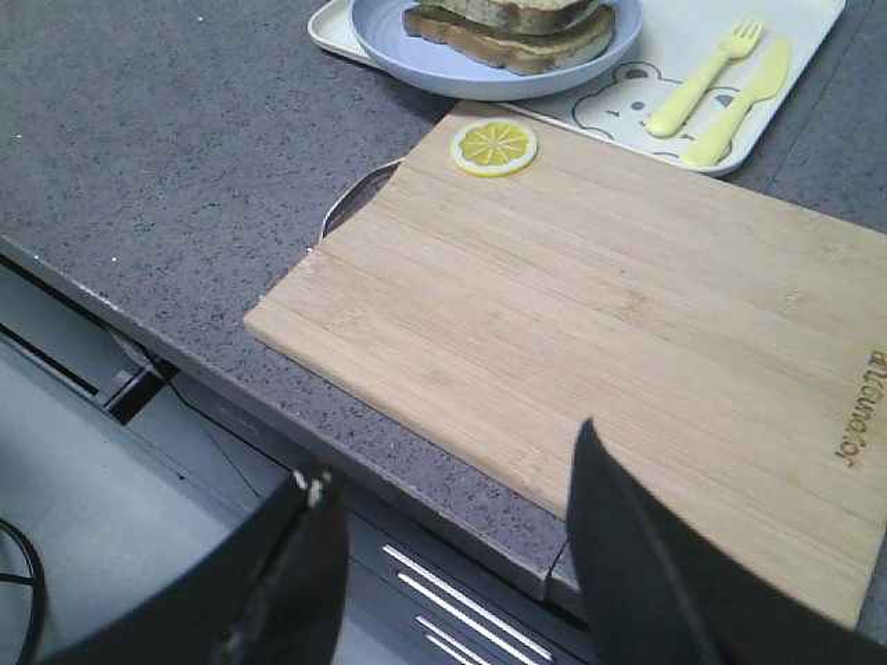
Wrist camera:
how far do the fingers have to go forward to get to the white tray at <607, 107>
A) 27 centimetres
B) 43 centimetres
B
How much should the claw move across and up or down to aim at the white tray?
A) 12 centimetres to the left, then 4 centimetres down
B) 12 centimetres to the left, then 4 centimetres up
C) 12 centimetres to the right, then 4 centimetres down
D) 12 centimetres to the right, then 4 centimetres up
D
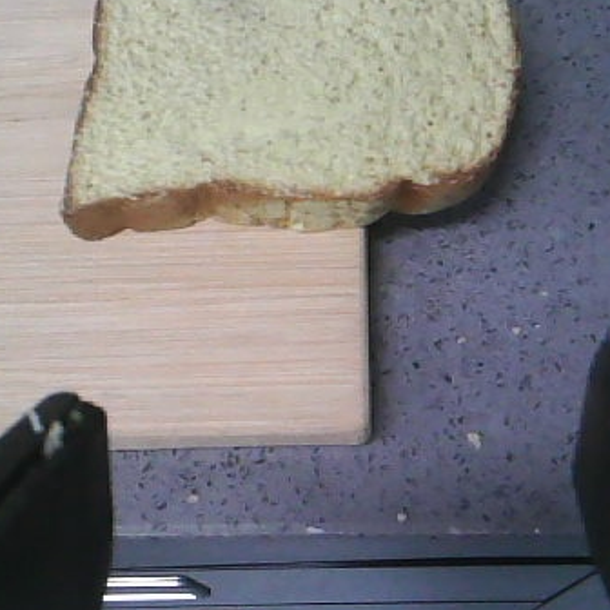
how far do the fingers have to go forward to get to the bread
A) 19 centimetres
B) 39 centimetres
A
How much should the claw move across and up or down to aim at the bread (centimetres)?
1 centimetre to the left, then 1 centimetre up
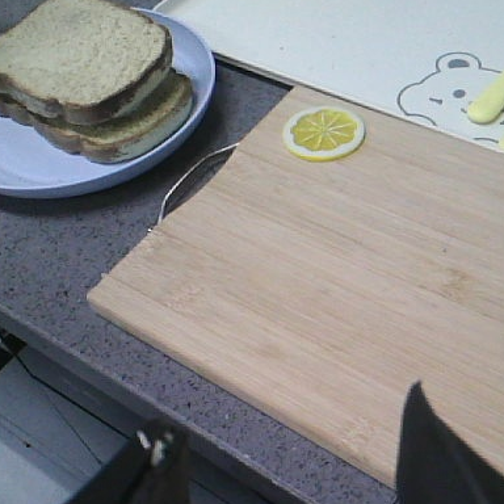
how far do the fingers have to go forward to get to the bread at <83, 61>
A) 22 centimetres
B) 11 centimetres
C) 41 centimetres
C
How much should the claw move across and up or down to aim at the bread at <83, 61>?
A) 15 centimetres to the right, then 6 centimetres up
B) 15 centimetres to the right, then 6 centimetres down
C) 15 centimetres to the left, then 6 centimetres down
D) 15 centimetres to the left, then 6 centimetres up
D
